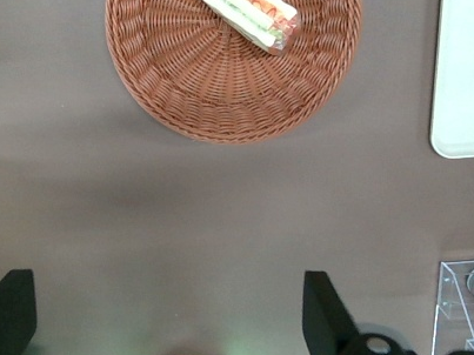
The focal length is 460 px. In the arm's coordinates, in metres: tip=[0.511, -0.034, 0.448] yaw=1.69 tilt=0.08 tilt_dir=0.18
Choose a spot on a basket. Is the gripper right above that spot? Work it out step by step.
Basket: at (181, 79)
Where the gripper would land: (193, 90)
Error right in the picture: about -0.014 m
Error up in the picture: about 0.015 m
Picture right, in the arm's axes = (cos(yaw), sin(yaw)) = (cos(1.69), sin(1.69)) = (-0.119, 0.993)
Picture up, in the arm's axes = (-sin(yaw), cos(yaw)) = (-0.993, -0.119)
Move = error right * picture right + error up * picture up = -0.014 * (-0.119, 0.993) + 0.015 * (-0.993, -0.119) = (-0.013, -0.016) m
New position = tip + move = (0.511, -0.034) + (-0.013, -0.016) = (0.498, -0.050) m
Length of the move = sqrt((-0.013)^2 + (-0.016)^2) = 0.021 m
Lined up (within 0.02 m)? 0.021 >= 0.02, so no
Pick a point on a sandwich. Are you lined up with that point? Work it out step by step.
Sandwich: at (241, 0)
Where the gripper would land: (193, 90)
Error right in the picture: about 0.053 m
Error up in the picture: about 0.107 m
Picture right, in the arm's axes = (cos(yaw), sin(yaw)) = (cos(1.69), sin(1.69)) = (-0.119, 0.993)
Picture up, in the arm's axes = (-sin(yaw), cos(yaw)) = (-0.993, -0.119)
Move = error right * picture right + error up * picture up = 0.053 * (-0.119, 0.993) + 0.107 * (-0.993, -0.119) = (-0.113, 0.040) m
New position = tip + move = (0.511, -0.034) + (-0.113, 0.040) = (0.398, 0.006) m
Length of the move = sqrt((-0.113)^2 + 0.040^2) = 0.120 m
Lined up (within 0.02 m)? 0.120 >= 0.02, so no
